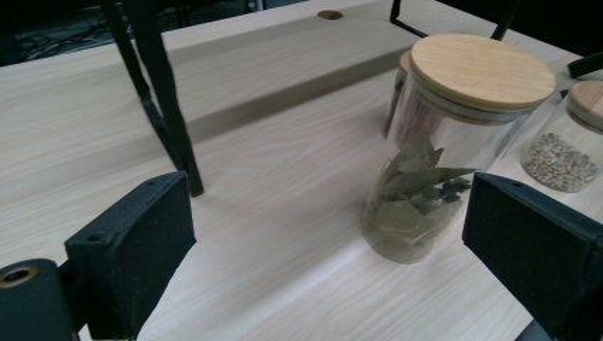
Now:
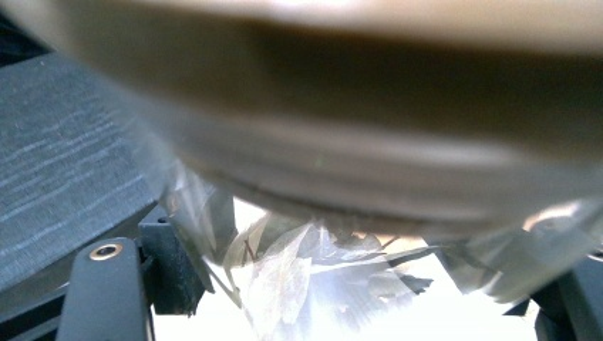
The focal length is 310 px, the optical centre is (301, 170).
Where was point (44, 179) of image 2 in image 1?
out of view
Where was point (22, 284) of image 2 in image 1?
out of view
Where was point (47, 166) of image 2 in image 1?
out of view
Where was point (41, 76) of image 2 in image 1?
out of view
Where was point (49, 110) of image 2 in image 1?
out of view
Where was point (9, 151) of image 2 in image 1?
out of view
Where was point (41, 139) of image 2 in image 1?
out of view
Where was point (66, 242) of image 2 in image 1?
out of view
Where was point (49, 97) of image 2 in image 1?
out of view
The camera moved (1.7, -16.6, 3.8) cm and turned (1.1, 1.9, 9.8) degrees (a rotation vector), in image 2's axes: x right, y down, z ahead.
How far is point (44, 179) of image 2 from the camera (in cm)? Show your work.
Match in image 1: out of view, so can't triangulate
Depth by eye ≈ 14.2 cm
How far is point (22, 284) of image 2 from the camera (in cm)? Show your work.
Match in image 1: out of view, so can't triangulate
Depth by eye ≈ 9.2 cm
